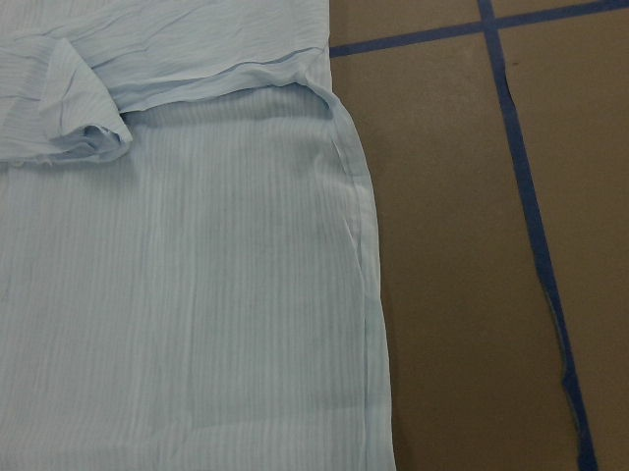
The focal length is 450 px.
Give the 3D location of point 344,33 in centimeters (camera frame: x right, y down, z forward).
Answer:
(2.3, -16.0, 36.2)

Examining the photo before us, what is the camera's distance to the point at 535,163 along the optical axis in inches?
11.85

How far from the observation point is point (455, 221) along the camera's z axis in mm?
298

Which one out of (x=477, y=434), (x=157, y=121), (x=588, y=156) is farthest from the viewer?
(x=157, y=121)

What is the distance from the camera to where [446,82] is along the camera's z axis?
33.1cm

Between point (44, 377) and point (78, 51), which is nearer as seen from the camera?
point (44, 377)

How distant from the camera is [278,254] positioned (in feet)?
1.016

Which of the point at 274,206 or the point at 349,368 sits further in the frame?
the point at 274,206

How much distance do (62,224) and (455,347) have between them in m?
0.297

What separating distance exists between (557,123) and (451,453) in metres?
0.224

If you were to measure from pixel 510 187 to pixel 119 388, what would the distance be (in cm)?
29.0

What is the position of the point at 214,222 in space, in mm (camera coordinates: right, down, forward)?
(-72, -8, 326)

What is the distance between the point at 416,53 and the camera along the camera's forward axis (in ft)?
1.126

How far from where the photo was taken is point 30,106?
38.4 cm

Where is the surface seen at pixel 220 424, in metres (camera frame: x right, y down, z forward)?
(-0.059, 0.119, 0.282)

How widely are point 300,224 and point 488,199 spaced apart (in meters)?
0.126

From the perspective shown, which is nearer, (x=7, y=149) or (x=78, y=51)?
(x=7, y=149)

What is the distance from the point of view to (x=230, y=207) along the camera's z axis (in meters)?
0.327

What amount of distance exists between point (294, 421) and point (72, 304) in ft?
0.590

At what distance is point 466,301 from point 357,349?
0.074m

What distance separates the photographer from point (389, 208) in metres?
0.308

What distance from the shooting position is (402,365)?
27.6 cm

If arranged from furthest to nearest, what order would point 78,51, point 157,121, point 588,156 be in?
point 78,51
point 157,121
point 588,156
